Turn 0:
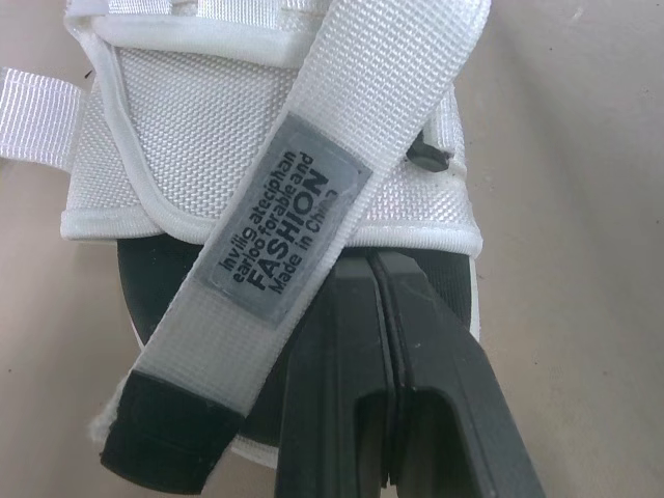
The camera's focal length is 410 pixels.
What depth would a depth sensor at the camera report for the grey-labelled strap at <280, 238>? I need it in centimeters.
approx. 6.9 cm

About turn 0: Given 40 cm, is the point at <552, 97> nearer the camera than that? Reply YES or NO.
YES

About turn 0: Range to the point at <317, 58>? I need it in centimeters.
approx. 6.9 cm

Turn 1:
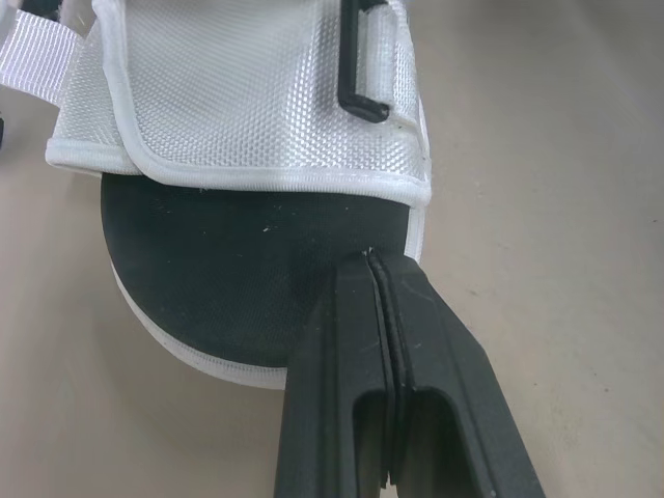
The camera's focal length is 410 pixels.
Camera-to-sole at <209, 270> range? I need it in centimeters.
approx. 10.4 cm

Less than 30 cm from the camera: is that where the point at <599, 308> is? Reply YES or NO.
YES

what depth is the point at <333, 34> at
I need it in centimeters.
approx. 10.0 cm

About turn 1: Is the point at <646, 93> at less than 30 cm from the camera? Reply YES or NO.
YES

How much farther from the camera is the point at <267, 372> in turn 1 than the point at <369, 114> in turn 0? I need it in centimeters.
2.8 cm

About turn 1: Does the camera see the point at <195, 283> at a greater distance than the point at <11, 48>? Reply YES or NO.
NO

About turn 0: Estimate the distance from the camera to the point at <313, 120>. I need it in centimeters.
approx. 6.9 cm

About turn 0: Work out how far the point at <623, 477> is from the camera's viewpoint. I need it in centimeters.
approx. 9.8 cm

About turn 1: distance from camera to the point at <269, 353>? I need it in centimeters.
approx. 9.8 cm

